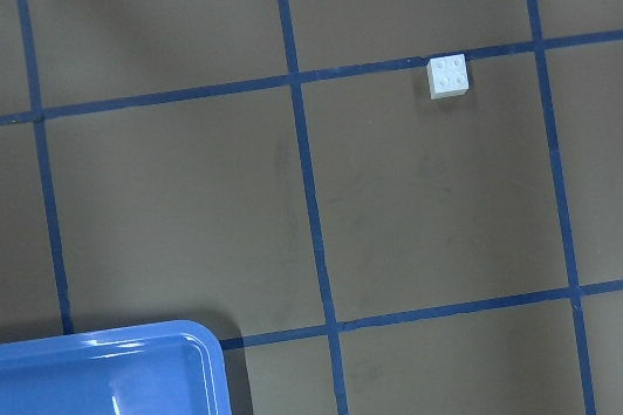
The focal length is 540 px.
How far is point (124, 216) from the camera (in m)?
0.51
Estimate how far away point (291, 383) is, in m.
0.52
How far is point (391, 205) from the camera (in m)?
0.52
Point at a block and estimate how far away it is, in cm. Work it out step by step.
Position in the image: (447, 70)
Edge pixels: (444, 56), (450, 95)
Size in pixels = √((450 - 444)² + (95 - 56)²) = 39 px
Actual size ≈ 3.6 cm
Depth = focal length · actual size / size in pixels = 540 · 3.6 / 39 = 49.8 cm
